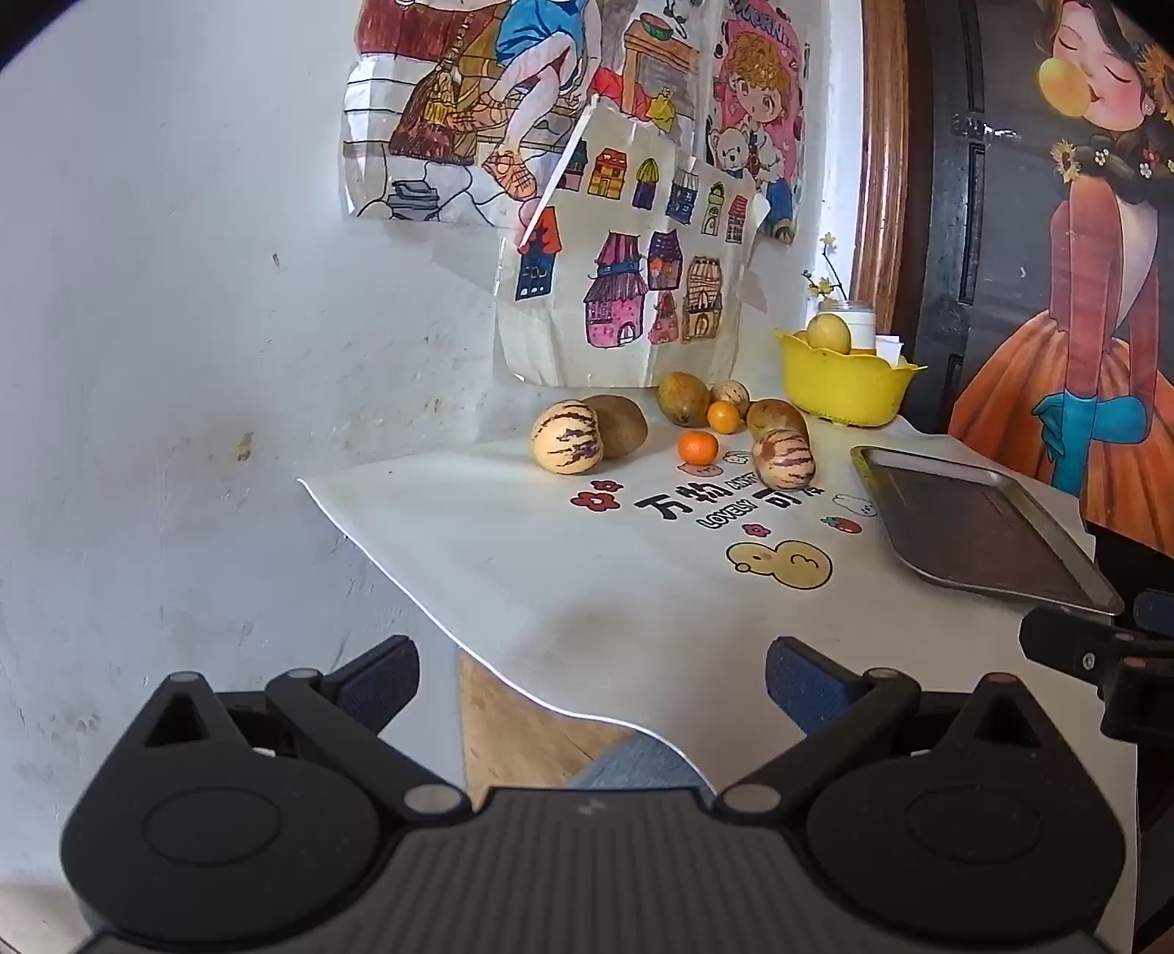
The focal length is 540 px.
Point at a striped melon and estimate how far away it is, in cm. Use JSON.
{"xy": [564, 435], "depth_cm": 36.4}
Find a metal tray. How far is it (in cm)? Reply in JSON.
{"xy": [963, 525], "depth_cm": 38.1}
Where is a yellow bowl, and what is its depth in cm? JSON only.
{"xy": [845, 389], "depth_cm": 61.1}
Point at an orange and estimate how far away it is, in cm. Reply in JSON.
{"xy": [695, 445], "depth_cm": 43.5}
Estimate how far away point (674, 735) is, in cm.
17.5
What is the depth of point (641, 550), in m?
0.300
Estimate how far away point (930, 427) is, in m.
0.886
